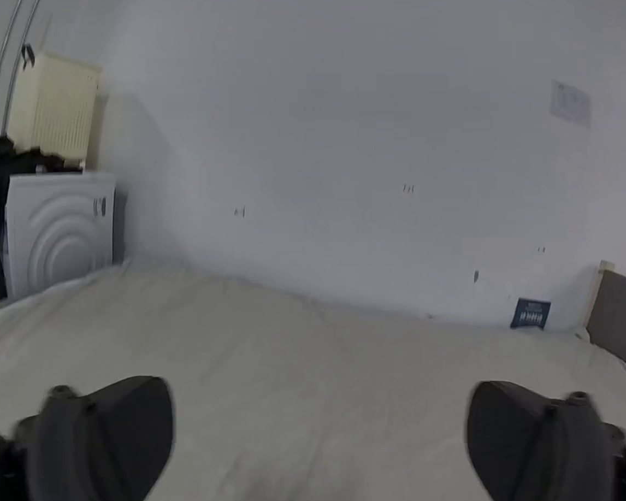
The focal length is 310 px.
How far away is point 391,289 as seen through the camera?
111.6cm

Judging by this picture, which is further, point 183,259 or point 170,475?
point 183,259

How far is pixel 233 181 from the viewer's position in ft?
3.60

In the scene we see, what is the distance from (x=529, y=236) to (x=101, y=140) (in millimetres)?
1730

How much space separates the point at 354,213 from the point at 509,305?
72.6cm

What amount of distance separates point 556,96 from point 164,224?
64.42 inches

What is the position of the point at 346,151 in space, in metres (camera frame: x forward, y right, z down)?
(1.050, 0.117, -0.347)

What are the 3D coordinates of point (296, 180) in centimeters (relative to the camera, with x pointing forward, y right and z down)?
(108.9, -5.8, -25.1)

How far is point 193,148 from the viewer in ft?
3.48

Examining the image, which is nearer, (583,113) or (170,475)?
(170,475)

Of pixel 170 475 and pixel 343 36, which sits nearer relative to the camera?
pixel 170 475

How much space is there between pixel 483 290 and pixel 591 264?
565 millimetres

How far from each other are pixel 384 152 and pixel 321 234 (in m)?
0.37

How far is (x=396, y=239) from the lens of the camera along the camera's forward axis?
1080mm

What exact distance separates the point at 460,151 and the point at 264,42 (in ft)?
2.74

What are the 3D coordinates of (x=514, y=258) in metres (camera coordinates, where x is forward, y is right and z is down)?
(1.031, 0.773, 0.038)

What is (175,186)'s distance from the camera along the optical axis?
108.8 cm

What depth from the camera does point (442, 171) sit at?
101.2cm

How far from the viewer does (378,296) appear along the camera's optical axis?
1128mm

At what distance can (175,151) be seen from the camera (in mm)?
1058

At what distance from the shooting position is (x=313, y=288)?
1.16 m
